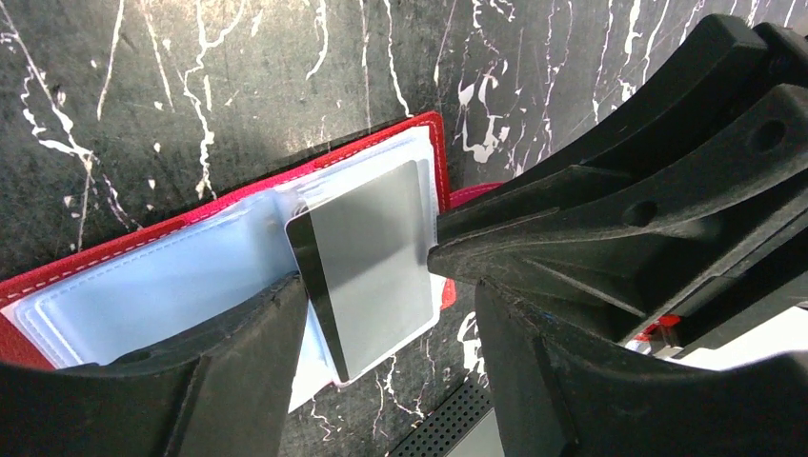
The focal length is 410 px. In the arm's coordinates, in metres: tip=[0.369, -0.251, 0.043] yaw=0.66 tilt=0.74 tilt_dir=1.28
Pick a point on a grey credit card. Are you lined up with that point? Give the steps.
Grey credit card: pixel (357, 238)
Spot straight below the gripper: (371, 267)
Offset right in the picture ≈ -0.005 m
Offset up in the picture ≈ 0.014 m
Picture right, in the arm's axes = (cos(yaw), sin(yaw)) = (cos(0.66), sin(0.66)) = (0.790, 0.613)
Picture up, in the arm's axes = (-sin(yaw), cos(yaw)) = (-0.613, 0.790)
Move = offset right × picture right + offset up × picture up = -0.005 × (0.790, 0.613) + 0.014 × (-0.613, 0.790) = (-0.013, 0.008) m
Goal = tip + move = (0.369, -0.251) + (-0.013, 0.008) = (0.356, -0.243) m
Distance to move = √((-0.013)² + 0.008²) = 0.015 m
Lined up (within 0.02 m)? 0.015 < 0.02, so yes
